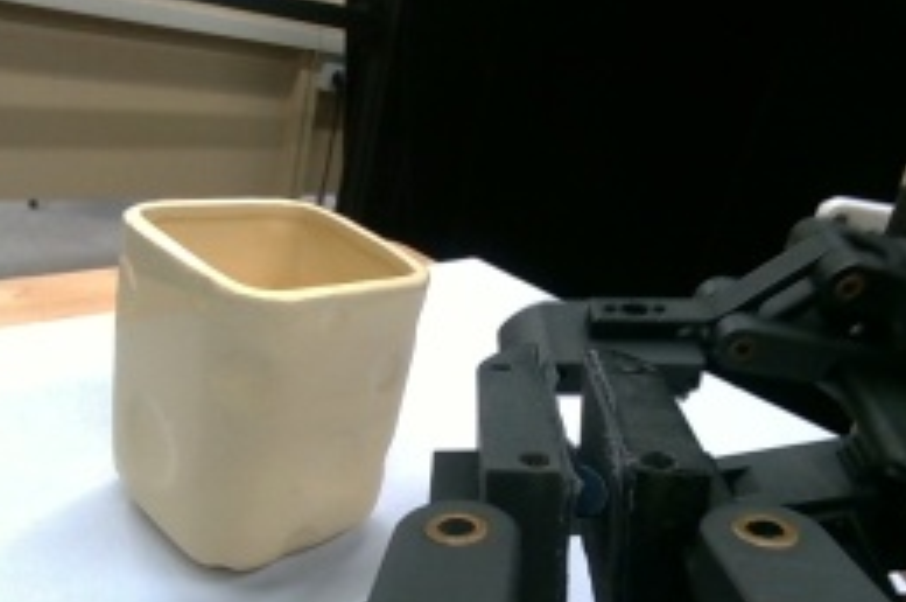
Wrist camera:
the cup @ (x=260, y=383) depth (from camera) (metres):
0.228
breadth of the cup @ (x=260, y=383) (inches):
3.9
